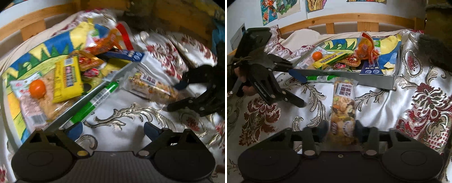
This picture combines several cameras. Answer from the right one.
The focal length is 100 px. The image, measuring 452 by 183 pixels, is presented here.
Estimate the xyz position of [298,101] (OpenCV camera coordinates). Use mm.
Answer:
(-79, 8, 188)

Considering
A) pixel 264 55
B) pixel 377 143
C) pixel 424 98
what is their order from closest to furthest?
pixel 377 143 < pixel 424 98 < pixel 264 55

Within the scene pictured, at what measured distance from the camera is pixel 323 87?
9.14 inches

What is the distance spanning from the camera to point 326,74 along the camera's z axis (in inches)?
9.87

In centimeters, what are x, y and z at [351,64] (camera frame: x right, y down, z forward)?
(2.8, -8.7, 26.6)

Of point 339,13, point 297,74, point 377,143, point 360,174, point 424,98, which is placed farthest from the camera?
point 339,13

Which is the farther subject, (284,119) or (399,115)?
(284,119)

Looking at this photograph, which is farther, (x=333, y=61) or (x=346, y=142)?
(x=333, y=61)

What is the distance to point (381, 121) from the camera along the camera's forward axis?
0.528 ft

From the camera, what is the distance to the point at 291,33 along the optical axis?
0.607 meters

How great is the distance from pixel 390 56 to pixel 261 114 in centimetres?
39.4

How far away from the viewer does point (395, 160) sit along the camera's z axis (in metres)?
0.045

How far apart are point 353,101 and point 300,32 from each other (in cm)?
61.8

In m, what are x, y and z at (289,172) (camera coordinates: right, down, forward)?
(-0.025, 0.036, 0.037)

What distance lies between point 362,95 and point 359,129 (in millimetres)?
113

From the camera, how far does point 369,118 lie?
0.170m

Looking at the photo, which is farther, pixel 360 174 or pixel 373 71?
pixel 373 71

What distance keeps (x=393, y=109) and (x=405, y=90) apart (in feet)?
0.188

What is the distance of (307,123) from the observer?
17.9 centimetres

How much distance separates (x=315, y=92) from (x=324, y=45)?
35.4 cm

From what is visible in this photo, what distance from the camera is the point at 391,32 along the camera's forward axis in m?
0.385

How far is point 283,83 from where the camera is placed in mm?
319

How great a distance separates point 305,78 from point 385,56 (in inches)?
9.65
